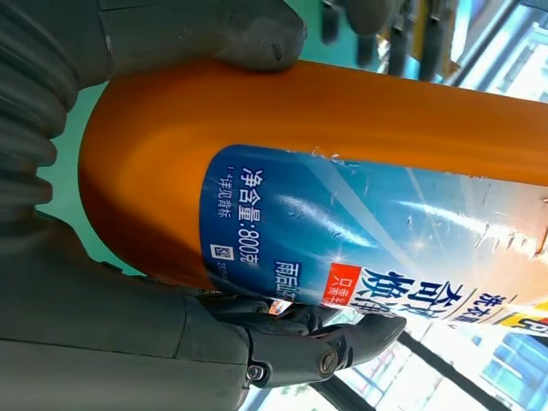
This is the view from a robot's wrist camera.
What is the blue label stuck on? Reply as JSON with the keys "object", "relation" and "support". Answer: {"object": "blue label", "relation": "on", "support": "orange bottle"}
need distance point (x=294, y=168) to the bottle at (x=383, y=171)
Tell me briefly. Answer: It's about 0.021 metres.
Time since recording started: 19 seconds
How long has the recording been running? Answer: 19 seconds
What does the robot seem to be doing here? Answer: Gripping or handling a bottle
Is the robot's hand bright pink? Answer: No, it's black.
